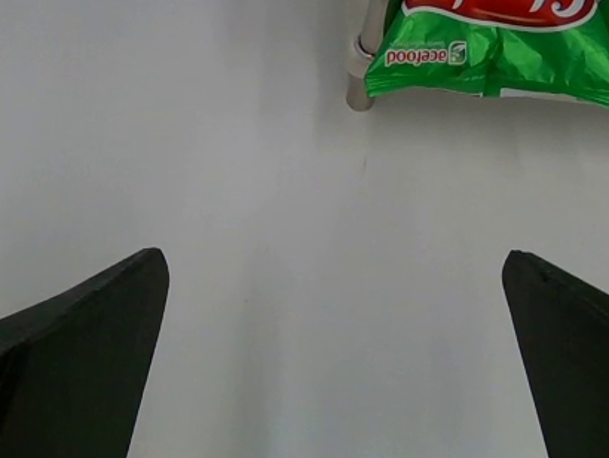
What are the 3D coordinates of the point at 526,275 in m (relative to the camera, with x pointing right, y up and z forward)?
(0.051, -0.011, 0.130)

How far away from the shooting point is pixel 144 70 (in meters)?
0.471

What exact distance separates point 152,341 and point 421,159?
1.157 ft

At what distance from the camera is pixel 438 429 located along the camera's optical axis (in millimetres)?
370

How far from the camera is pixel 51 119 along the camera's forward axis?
44.2 centimetres

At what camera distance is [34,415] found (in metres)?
0.089

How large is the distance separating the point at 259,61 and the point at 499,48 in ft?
0.670

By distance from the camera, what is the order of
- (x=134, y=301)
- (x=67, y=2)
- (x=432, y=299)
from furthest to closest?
(x=67, y=2)
(x=432, y=299)
(x=134, y=301)

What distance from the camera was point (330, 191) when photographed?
438mm

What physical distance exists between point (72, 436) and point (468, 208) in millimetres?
384

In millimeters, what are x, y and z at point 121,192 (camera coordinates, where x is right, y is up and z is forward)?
(-130, 27, 421)

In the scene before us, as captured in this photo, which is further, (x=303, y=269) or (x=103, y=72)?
(x=103, y=72)

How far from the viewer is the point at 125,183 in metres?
0.425

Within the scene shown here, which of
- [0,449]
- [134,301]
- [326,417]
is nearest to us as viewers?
[0,449]

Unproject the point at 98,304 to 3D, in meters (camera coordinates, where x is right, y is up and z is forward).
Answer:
(-0.037, -0.014, 0.110)

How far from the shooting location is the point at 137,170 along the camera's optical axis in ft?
1.413

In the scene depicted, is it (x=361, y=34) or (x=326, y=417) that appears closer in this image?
(x=326, y=417)

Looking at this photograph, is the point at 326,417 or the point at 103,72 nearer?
the point at 326,417

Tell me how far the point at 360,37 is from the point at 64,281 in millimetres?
263

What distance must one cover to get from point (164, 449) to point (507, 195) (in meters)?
0.305

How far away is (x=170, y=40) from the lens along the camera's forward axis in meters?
0.487

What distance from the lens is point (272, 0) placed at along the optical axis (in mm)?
520

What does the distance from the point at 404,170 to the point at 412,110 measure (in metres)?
0.061
